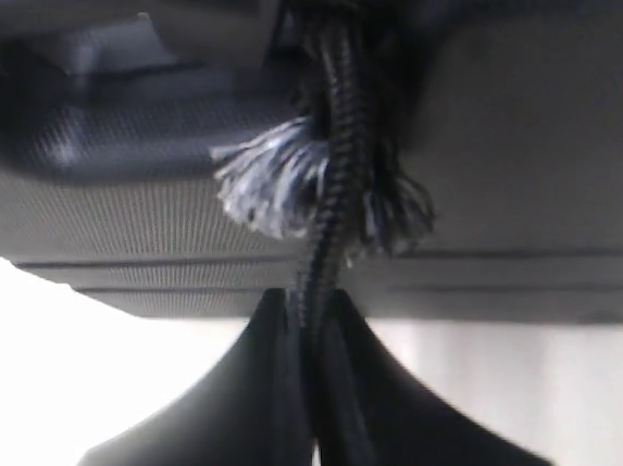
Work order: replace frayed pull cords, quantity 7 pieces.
When you look at this picture and think about how far things are from the camera, which would you say is nearer, point x=48, y=99 or point x=344, y=367? point x=344, y=367
In this picture, how far from the camera is the spot at x=534, y=180? about 14.4 cm
Where along the depth axis is point x=535, y=365, counting from the camera? about 26.6 cm
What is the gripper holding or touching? A dark braided cord
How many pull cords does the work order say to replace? 7 pieces
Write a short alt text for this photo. Close-up of a gripper at a dark braided cord with frayed strands, in front of a grey textured surface.
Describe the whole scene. A dark braided cord runs down the middle of the view to the dark gripper fingers at the bottom. Behind it is a dark grey, finely textured surface with a black handle-like part at the upper left, and frayed grey and black strands stick out beside the cord. The area below is pale and very bright on the left.
